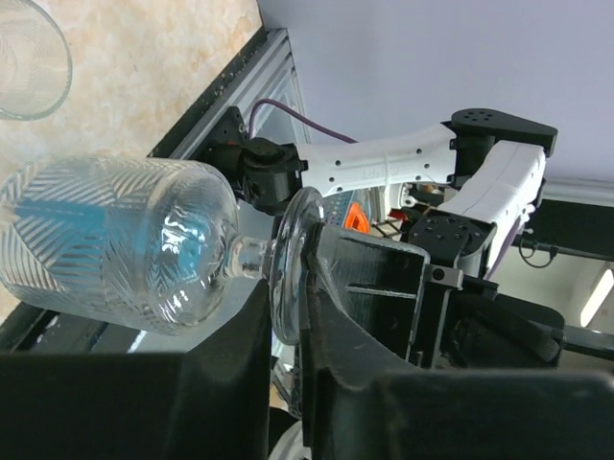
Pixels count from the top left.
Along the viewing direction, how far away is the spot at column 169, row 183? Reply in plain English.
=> Measured from the camera, the spot at column 169, row 183 is 14.2 cm away.
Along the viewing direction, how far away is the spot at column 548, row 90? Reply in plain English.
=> Measured from the camera, the spot at column 548, row 90 is 66.5 cm away.
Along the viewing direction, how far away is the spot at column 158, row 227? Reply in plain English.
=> Measured from the camera, the spot at column 158, row 227 is 13.3 cm away.
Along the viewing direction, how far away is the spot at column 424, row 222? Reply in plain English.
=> Measured from the camera, the spot at column 424, row 222 is 34.8 cm away.
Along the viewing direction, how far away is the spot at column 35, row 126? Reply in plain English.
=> Measured from the camera, the spot at column 35, row 126 is 34.9 cm away.
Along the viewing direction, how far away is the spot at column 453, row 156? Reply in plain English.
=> Measured from the camera, the spot at column 453, row 156 is 51.4 cm away.
